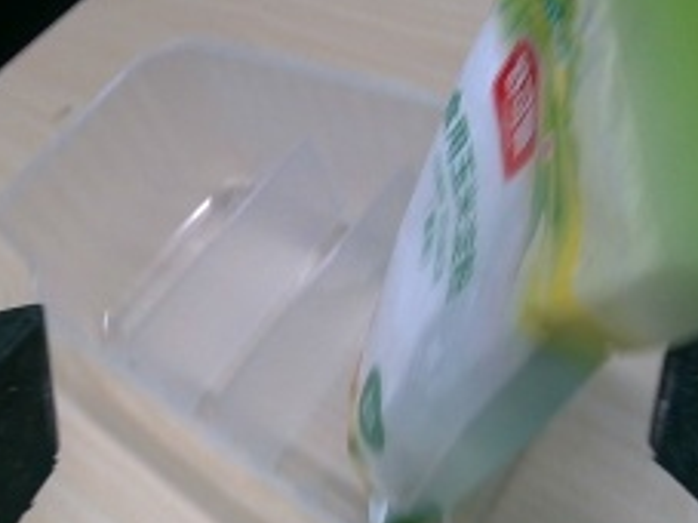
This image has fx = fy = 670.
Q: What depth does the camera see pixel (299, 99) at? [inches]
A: 11.9 in
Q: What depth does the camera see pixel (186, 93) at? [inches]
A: 13.0 in
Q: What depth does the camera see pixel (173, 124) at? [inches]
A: 13.4 in
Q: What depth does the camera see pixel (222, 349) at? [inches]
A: 12.6 in
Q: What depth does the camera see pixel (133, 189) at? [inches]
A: 13.4 in
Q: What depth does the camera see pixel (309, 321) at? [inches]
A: 10.3 in
